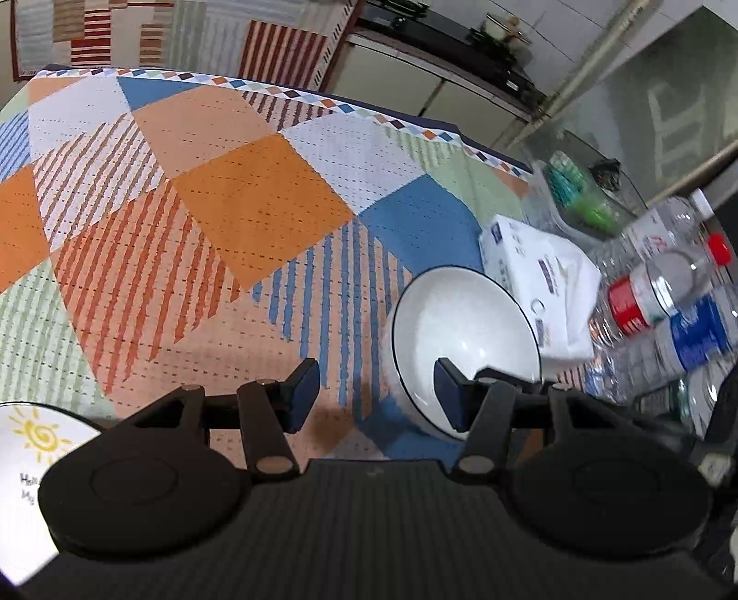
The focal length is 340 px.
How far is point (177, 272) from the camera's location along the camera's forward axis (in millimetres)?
212

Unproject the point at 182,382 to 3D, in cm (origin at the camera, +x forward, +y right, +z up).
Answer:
(18.3, -11.7, -5.8)

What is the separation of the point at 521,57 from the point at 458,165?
120.2 cm

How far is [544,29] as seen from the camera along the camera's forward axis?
1.03m

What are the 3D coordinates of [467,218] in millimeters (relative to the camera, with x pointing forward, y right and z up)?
(352, 98, 73)

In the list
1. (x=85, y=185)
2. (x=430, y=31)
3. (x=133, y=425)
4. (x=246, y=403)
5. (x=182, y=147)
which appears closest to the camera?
(x=133, y=425)

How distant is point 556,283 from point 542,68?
131.1 centimetres

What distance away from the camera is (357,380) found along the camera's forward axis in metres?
0.23

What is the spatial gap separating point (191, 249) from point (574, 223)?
14.96 inches

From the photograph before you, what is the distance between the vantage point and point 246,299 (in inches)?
8.85

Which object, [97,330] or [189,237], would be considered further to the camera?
[189,237]

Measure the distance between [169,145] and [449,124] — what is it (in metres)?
0.35

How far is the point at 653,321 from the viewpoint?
10.03 inches

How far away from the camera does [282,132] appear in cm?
31.3

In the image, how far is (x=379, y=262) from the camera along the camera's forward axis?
283 millimetres

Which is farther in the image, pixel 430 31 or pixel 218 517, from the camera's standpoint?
pixel 430 31

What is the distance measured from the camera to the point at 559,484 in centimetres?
4.9

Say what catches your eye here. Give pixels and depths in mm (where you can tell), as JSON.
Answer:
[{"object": "sun drawing", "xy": [44, 438]}, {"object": "white tissue pack", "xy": [539, 281], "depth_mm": 267}]
